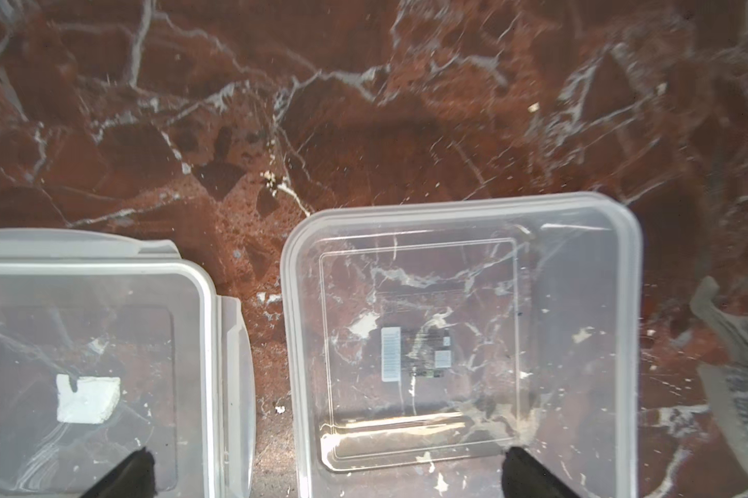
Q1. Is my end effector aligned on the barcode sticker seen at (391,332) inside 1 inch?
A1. No.

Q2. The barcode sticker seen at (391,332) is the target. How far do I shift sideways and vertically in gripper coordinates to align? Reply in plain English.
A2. In the gripper frame, pointing the fingers straight at the barcode sticker seen at (391,332) calls for a shift of 1.7 inches to the right and 2.1 inches down.

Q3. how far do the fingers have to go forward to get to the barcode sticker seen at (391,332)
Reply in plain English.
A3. The fingertips would come level with the barcode sticker seen at (391,332) after a forward move of 5.2 inches.

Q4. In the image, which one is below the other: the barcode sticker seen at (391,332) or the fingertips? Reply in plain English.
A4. The fingertips appear below the barcode sticker seen at (391,332) in the image.

